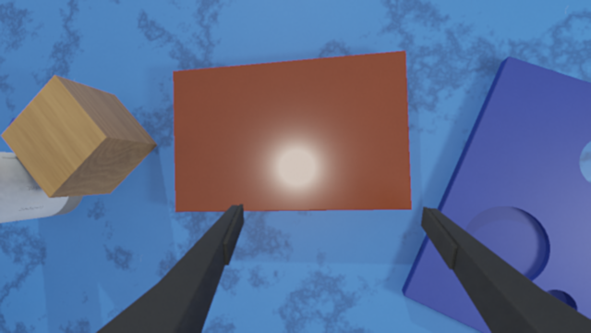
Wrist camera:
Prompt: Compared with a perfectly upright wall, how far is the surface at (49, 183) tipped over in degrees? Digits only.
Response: 90

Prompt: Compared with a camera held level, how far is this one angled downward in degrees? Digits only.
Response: 79

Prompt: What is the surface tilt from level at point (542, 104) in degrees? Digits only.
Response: 0

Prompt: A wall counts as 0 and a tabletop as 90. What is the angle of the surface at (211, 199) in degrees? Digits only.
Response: 90

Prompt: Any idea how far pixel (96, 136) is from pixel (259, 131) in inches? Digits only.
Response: 4.1

